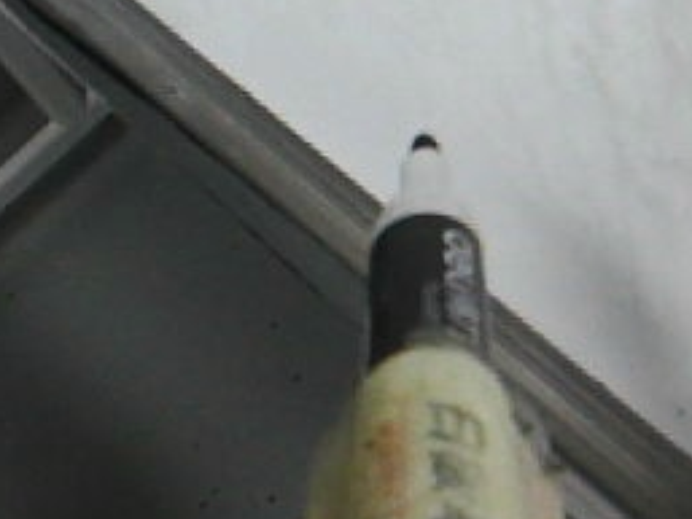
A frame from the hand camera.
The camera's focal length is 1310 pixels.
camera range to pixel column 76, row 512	123.7cm
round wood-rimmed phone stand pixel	can't see any round wood-rimmed phone stand
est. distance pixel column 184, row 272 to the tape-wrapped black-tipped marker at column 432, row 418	118.8cm
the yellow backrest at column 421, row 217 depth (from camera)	no yellow backrest visible
